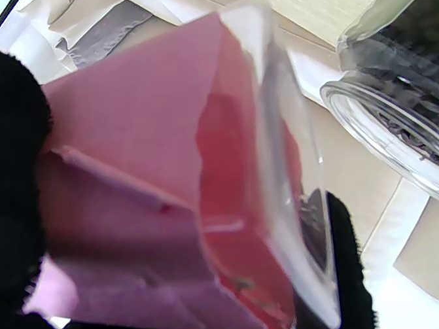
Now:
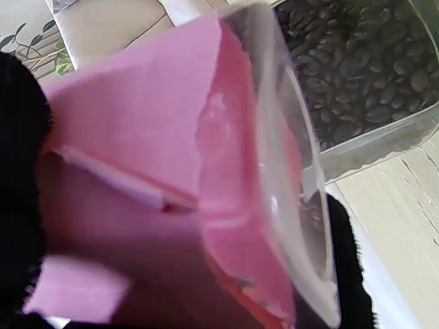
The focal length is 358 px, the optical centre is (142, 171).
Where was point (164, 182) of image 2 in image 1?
moved
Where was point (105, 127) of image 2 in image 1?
moved
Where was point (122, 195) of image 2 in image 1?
moved
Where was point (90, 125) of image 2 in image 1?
moved
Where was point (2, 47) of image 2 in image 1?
hidden
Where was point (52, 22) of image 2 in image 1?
hidden
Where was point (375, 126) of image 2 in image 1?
out of view
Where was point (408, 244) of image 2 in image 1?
out of view
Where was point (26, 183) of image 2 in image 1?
on the gripper
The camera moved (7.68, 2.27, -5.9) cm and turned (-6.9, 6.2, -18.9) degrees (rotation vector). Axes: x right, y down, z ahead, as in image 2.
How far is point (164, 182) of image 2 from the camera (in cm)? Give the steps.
Match in image 1: it moved, so can't triangulate
Estimated depth ≈ 7.3 cm
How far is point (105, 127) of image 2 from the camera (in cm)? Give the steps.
Match in image 1: it moved, so can't triangulate
Estimated depth ≈ 8.3 cm
